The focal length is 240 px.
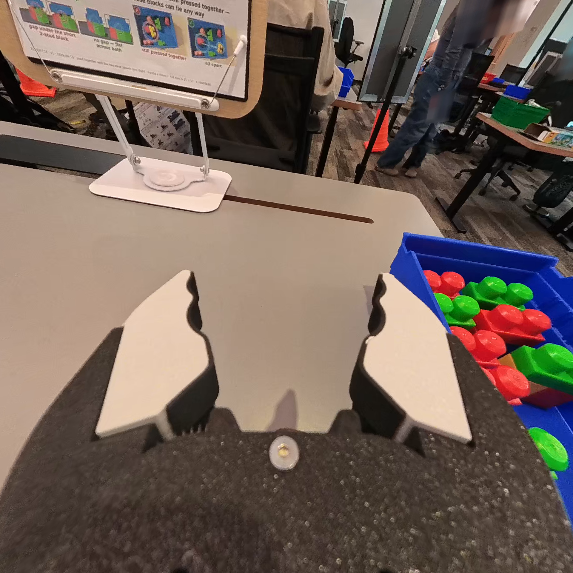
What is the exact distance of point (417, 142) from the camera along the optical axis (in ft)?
8.402

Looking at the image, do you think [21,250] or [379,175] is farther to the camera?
[379,175]

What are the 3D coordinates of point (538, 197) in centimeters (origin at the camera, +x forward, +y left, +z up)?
(237.6, -249.4, 87.7)

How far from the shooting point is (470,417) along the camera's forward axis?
6.0 centimetres

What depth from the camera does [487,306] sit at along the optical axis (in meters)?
0.307

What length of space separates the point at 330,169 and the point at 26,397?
2732 millimetres

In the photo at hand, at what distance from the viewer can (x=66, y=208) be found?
1.258ft

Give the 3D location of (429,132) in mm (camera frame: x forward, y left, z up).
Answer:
(2444, -1458, 1561)

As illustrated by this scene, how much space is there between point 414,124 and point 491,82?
2.549 metres

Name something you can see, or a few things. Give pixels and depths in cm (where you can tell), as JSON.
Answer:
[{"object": "stand", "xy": [161, 186], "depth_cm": 45.5}, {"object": "standing person", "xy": [431, 102]}, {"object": "orange cone", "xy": [383, 140]}]

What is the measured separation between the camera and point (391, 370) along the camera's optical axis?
7.1 centimetres

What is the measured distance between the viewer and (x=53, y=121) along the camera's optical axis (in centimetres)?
203.6

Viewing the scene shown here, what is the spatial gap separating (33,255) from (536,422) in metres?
0.638

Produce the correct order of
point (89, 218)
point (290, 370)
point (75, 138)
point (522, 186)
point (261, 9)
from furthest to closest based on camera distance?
point (522, 186), point (75, 138), point (89, 218), point (261, 9), point (290, 370)

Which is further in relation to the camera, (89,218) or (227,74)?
(89,218)

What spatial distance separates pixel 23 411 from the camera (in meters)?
0.205

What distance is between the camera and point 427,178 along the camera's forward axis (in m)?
2.758

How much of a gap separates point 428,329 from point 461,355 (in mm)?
13
